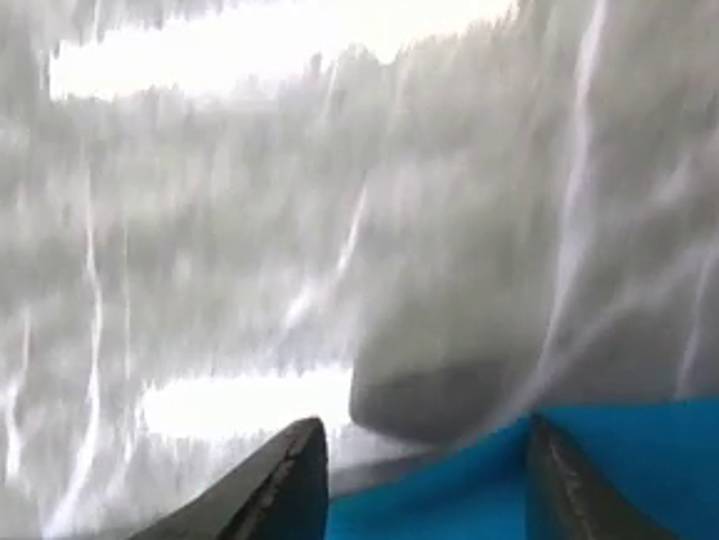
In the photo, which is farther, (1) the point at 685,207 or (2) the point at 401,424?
(2) the point at 401,424

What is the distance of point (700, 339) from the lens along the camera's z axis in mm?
136

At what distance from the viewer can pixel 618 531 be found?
0.096 m

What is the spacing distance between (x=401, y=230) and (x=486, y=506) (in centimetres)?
4.7

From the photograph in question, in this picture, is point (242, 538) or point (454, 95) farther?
point (454, 95)

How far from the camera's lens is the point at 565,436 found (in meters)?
0.135

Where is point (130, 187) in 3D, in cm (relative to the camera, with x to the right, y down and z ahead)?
(-3.6, -1.3, 16.1)

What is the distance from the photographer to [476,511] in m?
0.157

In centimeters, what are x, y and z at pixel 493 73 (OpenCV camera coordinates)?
(1.9, -2.7, 13.6)

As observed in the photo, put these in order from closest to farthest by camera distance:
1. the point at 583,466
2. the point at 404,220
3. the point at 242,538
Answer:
the point at 242,538 < the point at 583,466 < the point at 404,220

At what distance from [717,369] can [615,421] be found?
0.055 feet

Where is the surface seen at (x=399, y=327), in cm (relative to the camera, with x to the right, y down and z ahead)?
(0.6, 0.9, 15.2)

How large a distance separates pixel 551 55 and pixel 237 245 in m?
0.057

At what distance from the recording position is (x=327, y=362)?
0.158m

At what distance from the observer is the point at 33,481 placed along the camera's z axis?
18.6 cm

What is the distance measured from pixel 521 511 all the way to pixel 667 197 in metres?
0.056

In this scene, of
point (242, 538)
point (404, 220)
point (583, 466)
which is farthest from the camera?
point (404, 220)

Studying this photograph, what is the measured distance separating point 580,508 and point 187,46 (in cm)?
9.1

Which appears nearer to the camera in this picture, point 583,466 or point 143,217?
point 583,466

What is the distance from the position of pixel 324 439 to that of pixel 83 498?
5.6 centimetres

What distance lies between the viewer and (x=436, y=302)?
14.9 centimetres

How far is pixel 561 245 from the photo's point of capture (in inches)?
5.49

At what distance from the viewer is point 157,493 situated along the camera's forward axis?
0.177 meters
